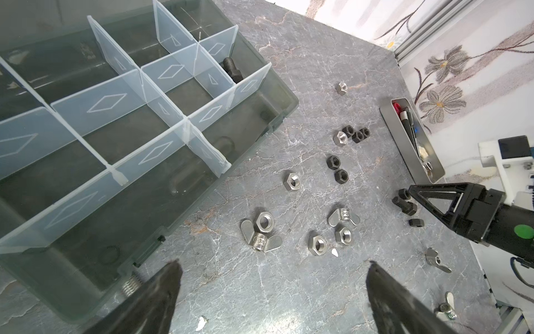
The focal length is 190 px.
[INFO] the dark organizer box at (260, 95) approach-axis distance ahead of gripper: 259 millimetres
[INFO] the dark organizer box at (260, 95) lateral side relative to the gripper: Left
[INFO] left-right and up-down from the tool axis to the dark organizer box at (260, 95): Left 17 millimetres, then up 46 millimetres
